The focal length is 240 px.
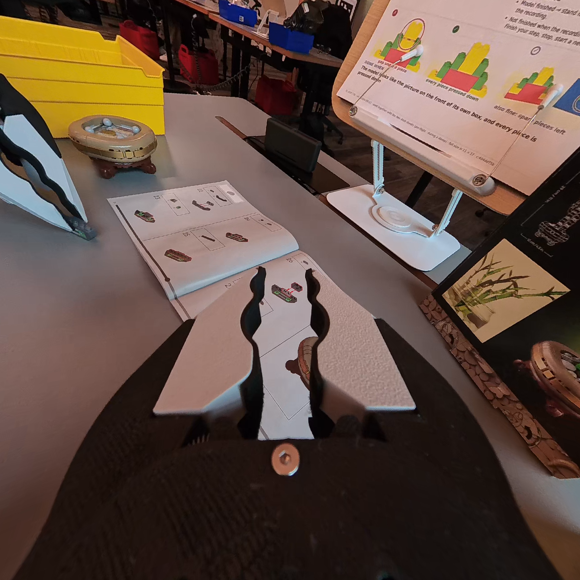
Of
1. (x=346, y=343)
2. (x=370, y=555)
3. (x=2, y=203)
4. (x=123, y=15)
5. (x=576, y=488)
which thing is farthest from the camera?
(x=123, y=15)

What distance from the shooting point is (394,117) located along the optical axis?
312 mm

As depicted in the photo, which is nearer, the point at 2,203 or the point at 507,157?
the point at 507,157

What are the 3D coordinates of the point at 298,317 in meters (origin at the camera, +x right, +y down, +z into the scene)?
(0.010, 0.029, 0.264)

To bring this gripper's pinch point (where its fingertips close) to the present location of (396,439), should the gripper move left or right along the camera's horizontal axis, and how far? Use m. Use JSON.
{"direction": "right", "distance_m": 0.027}

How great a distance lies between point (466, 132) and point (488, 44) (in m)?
0.082

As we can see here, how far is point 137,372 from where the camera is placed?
73mm

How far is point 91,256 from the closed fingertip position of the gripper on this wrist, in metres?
0.233

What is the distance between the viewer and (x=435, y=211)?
7.387 ft

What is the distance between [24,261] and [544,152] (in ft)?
1.684

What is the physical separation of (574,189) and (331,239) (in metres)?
0.242

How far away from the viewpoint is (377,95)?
0.323 metres

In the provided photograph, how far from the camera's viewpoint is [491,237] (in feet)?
0.772

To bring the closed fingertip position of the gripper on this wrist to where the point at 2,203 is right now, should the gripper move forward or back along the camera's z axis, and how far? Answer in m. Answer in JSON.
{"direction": "forward", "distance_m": 0.123}

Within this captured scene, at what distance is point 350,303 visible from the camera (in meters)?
0.102

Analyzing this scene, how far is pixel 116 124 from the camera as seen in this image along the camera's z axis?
36.0cm

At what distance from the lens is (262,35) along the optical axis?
1.949 metres

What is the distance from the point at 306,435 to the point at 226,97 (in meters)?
0.885

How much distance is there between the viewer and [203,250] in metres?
0.282

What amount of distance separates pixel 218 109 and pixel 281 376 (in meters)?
0.719

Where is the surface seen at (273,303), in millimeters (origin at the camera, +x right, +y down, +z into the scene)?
(-18, 15, 267)

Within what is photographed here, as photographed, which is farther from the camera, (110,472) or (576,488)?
(576,488)

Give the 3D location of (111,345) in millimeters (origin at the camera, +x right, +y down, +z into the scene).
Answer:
(-150, 47, 204)

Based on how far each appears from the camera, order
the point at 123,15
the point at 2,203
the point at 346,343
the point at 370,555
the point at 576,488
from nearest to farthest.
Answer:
the point at 370,555
the point at 346,343
the point at 576,488
the point at 2,203
the point at 123,15

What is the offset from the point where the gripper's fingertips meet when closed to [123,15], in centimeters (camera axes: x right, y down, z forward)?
(-262.2, -430.4, 367.9)

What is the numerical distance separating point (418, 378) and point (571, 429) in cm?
24.4
